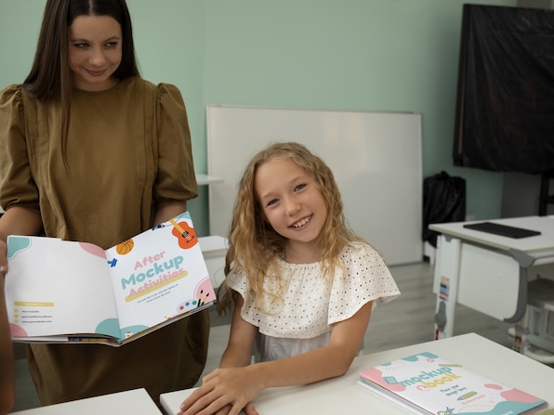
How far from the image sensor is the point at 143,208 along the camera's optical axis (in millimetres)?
1268

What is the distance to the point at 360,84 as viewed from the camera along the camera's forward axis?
4.44 m

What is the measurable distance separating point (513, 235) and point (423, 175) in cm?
231

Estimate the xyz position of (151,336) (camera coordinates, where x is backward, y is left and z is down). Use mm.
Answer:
(-1285, 289, 299)

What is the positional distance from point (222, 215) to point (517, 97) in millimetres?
2603

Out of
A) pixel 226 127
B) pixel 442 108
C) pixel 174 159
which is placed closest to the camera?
pixel 174 159

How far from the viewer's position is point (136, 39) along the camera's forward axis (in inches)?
138

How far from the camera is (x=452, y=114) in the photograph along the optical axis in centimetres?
489

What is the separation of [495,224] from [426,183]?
6.45ft

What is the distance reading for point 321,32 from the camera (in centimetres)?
418

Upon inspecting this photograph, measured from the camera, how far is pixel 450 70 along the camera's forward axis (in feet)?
15.8

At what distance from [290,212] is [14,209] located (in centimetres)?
61

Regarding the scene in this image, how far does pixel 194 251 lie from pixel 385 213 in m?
3.63

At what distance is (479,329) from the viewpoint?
326cm

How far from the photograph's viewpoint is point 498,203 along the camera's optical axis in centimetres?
534

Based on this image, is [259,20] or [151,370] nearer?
[151,370]

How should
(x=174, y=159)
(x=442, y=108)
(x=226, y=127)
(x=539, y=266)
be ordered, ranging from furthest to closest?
(x=442, y=108)
(x=226, y=127)
(x=539, y=266)
(x=174, y=159)

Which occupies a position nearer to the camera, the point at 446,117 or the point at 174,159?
the point at 174,159

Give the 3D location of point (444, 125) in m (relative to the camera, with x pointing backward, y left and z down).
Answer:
(-4.88, -1.47, -0.72)

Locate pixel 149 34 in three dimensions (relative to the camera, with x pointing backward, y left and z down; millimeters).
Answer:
(-3527, 811, -1097)

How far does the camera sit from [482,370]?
1145 millimetres

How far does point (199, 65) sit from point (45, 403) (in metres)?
2.85

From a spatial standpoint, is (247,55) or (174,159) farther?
(247,55)
